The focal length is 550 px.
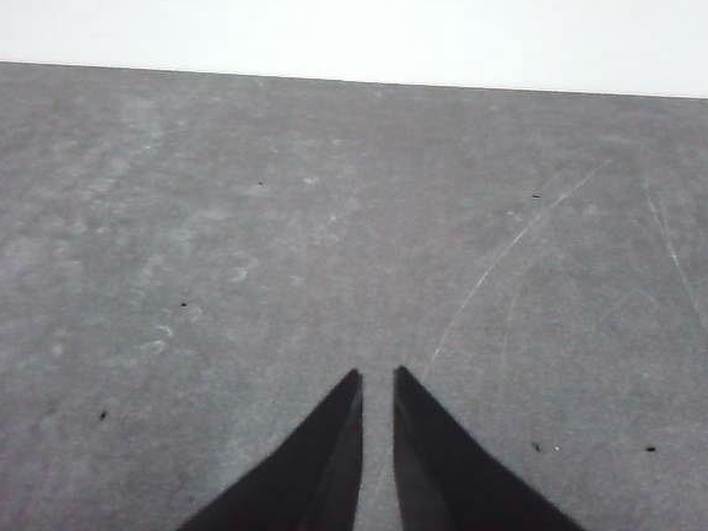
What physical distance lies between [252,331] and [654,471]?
0.207 metres

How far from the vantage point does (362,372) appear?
286 mm

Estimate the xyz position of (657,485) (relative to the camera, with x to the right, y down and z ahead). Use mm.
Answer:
(131, 95, 238)

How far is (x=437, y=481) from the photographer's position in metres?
0.078

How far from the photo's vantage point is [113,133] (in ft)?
1.711

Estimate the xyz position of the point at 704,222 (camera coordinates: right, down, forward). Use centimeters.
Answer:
(27.9, -3.4, 43.1)

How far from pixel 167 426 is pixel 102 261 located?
146mm

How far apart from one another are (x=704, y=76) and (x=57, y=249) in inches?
28.16

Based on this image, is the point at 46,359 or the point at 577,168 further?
the point at 577,168

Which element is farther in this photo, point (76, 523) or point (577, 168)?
point (577, 168)

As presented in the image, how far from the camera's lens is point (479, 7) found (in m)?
0.624

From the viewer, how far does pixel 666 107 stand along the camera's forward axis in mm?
664

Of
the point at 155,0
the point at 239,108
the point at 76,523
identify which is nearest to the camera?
the point at 76,523

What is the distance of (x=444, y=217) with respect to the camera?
0.420 metres

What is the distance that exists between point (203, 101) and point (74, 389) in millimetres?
414

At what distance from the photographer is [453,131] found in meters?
0.569

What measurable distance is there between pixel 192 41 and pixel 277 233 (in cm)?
38.9

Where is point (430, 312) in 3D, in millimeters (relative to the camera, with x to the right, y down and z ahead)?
(45, 28, 327)

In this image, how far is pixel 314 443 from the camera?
0.294ft

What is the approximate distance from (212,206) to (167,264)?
0.252 feet

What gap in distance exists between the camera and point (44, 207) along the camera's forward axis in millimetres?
406

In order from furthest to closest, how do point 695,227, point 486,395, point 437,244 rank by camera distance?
point 695,227 > point 437,244 > point 486,395
